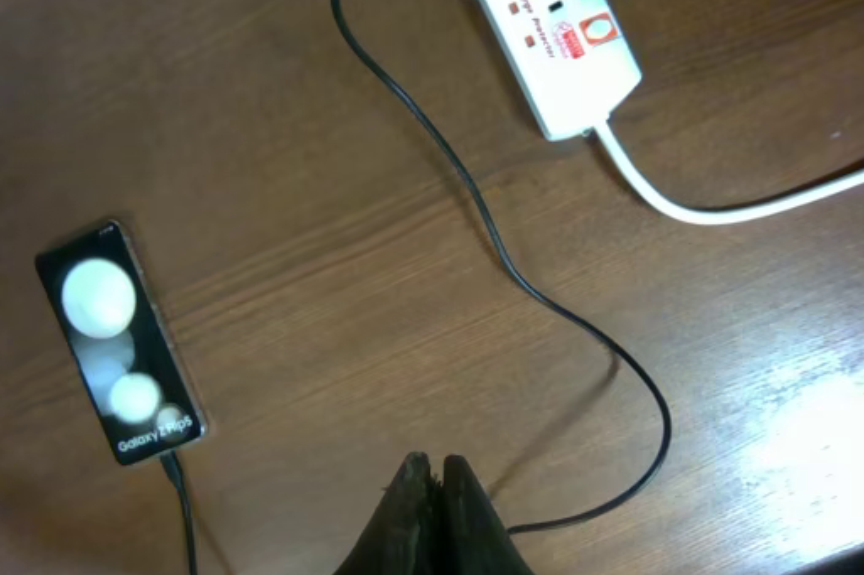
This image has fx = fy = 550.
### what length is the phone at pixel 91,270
Approximately 6.4 in

